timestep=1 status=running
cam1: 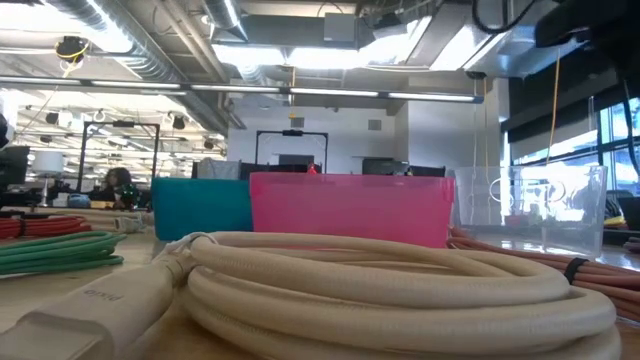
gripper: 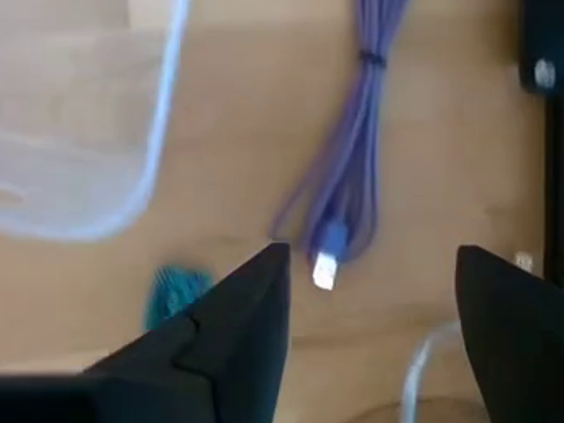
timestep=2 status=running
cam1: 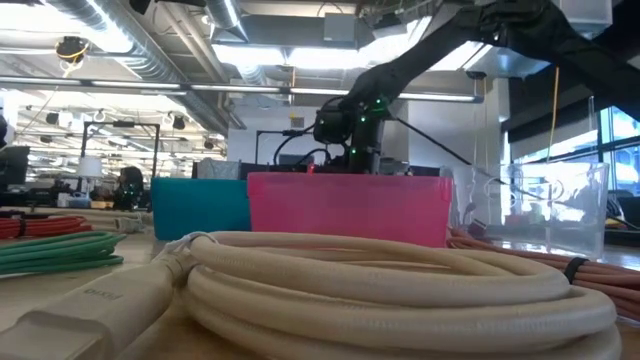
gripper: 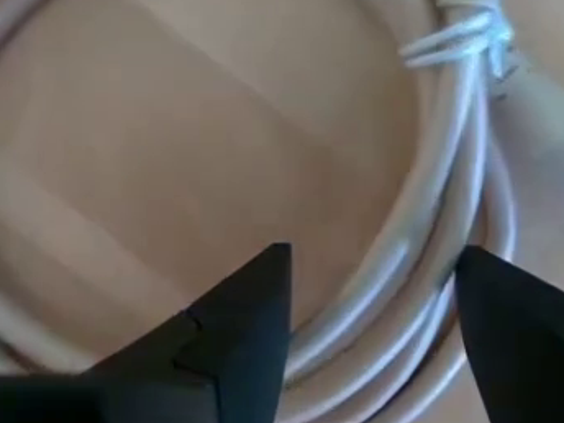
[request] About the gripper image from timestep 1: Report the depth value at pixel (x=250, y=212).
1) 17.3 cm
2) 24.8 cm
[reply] 2)
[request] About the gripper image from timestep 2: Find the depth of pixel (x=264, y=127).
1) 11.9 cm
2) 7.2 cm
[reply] 1)
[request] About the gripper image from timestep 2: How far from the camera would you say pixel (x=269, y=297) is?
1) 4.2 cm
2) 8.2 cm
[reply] 2)
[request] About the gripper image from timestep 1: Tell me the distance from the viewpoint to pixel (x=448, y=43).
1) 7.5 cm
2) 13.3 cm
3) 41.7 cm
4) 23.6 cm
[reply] 4)
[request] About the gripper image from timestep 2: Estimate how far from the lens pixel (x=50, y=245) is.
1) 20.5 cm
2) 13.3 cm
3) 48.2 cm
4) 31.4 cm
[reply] 2)
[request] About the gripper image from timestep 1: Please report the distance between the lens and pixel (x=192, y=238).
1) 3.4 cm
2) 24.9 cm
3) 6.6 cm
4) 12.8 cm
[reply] 2)
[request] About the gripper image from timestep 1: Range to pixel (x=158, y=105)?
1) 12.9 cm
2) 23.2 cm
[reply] 2)
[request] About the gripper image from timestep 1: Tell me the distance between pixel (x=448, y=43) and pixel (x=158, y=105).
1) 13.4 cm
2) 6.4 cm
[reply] 1)
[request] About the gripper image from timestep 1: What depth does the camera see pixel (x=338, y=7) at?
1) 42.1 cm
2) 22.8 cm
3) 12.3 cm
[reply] 2)
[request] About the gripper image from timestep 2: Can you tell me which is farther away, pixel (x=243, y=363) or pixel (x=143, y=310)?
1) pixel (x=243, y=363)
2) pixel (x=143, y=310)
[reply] 2)
